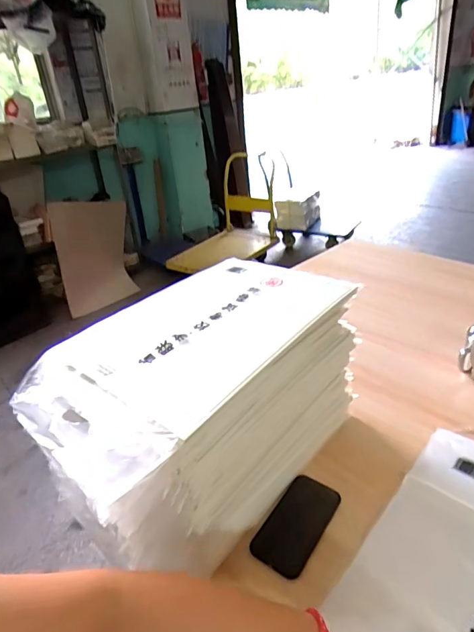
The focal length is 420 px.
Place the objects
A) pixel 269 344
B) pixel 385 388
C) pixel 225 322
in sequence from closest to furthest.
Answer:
pixel 269 344 < pixel 225 322 < pixel 385 388

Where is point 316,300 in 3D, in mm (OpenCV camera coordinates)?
(118, -23, 618)

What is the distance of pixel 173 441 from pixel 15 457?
1.818 meters

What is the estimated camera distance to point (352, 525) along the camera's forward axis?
0.620 meters

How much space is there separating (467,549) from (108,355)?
0.547 metres

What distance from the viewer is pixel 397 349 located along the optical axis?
3.156 ft

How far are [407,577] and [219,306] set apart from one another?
437 mm

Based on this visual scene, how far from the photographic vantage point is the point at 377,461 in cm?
70.3

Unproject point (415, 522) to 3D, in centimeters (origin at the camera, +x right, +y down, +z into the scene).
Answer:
(25.8, 29.8, 61.2)

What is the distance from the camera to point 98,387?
0.496 meters

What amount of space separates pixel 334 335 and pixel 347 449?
20.7 cm

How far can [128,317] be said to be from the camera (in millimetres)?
619

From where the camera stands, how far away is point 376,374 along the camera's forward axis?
0.896m

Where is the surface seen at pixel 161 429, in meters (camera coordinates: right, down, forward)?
(-0.078, 0.116, 0.428)

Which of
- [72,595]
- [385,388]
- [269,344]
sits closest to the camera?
[72,595]

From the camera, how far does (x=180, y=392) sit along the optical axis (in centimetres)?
46.9

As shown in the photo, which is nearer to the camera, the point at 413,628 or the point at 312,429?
the point at 413,628

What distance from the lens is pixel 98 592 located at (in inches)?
13.15

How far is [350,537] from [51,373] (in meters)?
0.478

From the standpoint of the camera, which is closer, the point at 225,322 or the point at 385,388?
the point at 225,322

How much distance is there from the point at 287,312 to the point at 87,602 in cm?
39.7

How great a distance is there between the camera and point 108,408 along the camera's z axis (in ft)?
1.531

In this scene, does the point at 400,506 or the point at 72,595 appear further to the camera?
the point at 400,506
